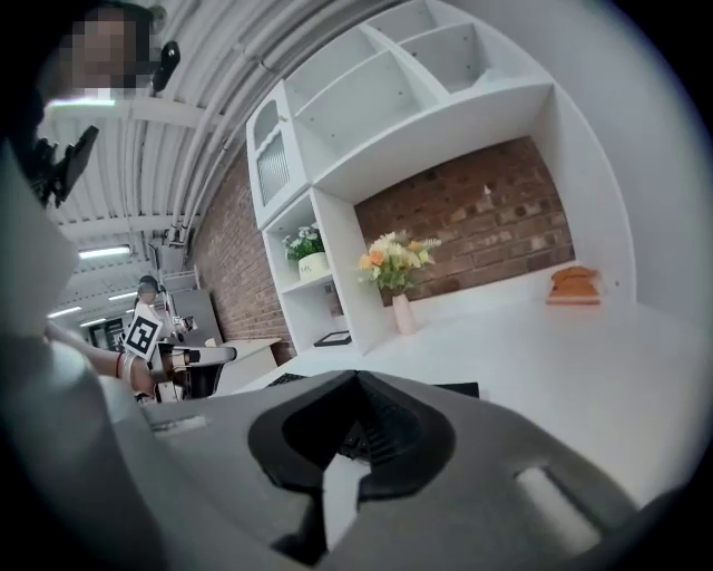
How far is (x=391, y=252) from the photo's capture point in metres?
0.403

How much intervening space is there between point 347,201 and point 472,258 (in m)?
0.505

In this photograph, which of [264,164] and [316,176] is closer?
[316,176]

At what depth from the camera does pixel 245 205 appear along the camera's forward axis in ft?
3.886

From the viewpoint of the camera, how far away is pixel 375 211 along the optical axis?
26.72 inches

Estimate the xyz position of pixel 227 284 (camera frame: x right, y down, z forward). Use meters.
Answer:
(-1.440, -0.027, 1.576)

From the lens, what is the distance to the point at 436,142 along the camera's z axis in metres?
0.351

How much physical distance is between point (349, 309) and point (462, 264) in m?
0.444

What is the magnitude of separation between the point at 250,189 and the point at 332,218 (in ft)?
3.909

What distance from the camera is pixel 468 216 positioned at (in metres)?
0.519

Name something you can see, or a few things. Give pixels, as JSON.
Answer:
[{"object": "keyboard", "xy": [459, 389]}]

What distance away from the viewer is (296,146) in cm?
41.5

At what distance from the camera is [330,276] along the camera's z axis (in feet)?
1.601

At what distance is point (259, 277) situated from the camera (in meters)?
1.209

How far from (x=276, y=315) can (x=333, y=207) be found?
96.7 cm

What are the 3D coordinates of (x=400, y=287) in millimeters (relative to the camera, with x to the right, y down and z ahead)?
(124, -1, 500)

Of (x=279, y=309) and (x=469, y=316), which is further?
(x=279, y=309)
